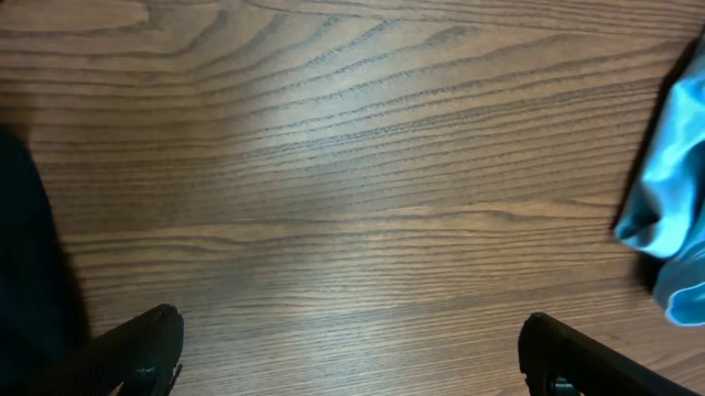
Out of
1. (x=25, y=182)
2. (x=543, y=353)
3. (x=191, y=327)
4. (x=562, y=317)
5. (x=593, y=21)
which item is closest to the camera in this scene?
(x=543, y=353)

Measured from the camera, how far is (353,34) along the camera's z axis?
8.44 inches

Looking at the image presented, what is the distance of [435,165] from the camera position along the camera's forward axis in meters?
0.24

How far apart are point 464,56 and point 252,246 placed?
0.604 ft

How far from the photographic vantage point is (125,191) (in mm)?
201

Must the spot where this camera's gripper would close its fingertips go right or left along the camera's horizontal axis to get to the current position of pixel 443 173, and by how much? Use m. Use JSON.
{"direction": "right", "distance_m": 0.063}

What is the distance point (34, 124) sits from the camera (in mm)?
185

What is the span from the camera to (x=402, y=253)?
0.25 meters

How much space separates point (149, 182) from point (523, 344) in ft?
0.66

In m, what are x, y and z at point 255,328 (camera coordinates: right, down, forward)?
(-0.065, 0.086, 0.236)

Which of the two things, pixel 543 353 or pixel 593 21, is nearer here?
pixel 543 353

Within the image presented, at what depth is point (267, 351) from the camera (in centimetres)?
24.2

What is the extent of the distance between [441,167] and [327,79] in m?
0.10

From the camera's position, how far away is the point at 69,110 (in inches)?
7.36

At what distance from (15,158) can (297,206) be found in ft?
0.48

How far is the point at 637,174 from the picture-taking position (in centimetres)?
29.0

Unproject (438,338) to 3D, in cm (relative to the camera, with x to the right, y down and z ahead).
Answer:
(6.6, 10.7, 27.4)

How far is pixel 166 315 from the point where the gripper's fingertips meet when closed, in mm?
46

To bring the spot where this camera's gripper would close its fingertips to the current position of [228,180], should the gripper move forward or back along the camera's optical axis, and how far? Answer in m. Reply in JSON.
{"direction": "forward", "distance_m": 0.119}

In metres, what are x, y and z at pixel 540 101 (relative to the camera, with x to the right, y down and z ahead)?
(0.134, -0.070, 0.255)

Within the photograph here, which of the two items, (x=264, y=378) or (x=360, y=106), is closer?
(x=360, y=106)

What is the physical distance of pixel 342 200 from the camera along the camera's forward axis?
9.18 inches

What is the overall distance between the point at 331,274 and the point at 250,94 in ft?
0.41

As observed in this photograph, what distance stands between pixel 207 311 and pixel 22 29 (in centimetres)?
17.9

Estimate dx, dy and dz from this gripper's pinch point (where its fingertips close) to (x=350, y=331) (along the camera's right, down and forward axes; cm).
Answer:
(-0.1, 6.1, 15.9)

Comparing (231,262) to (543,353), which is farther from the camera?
(231,262)

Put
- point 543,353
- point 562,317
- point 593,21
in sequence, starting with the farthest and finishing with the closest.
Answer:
point 562,317
point 593,21
point 543,353
